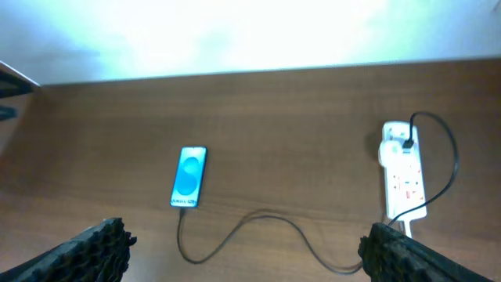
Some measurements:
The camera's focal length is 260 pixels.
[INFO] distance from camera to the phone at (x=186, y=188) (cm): 63
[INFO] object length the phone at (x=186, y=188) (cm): 16
